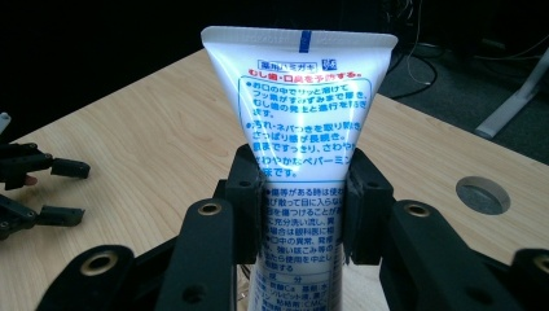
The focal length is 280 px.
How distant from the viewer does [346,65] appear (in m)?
0.08

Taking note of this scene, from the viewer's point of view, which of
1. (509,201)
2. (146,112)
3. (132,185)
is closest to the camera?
(509,201)

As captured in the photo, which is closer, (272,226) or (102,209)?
(272,226)

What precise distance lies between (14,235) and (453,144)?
538 millimetres

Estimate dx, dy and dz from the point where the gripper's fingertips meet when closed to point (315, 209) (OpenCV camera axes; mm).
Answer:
(4, 8, -26)

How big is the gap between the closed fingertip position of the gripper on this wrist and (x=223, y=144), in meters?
0.29

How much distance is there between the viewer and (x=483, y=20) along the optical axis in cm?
131.3

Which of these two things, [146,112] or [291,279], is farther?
[146,112]

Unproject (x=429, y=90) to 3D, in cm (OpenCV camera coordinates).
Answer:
(82.3, -35.0, 147.4)

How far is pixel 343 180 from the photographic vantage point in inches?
3.42

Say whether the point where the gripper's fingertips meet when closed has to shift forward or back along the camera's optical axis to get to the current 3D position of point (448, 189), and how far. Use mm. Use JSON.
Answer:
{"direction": "forward", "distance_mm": 194}

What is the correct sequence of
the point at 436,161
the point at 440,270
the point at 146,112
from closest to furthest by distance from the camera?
the point at 440,270, the point at 436,161, the point at 146,112

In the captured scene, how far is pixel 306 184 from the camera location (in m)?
0.09

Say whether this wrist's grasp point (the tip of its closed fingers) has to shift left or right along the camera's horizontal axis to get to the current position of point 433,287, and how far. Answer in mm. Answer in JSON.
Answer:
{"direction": "right", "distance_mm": 20}

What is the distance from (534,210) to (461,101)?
4.384 ft

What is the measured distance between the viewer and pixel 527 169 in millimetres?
314

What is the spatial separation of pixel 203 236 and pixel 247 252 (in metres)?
0.02

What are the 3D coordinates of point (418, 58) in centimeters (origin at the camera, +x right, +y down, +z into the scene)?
(87.5, -58.5, 167.8)

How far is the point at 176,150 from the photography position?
0.39m

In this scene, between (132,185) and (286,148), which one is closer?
(286,148)

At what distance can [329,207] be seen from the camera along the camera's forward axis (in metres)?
0.09

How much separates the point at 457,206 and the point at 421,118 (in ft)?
0.47

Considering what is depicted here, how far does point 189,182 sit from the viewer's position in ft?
1.15

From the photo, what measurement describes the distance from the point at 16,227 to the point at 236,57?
32.8 centimetres

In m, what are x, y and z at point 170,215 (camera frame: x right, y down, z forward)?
(-0.118, 0.068, 0.321)

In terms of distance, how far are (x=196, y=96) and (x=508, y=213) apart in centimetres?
44.6

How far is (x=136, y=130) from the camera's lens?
0.43 m
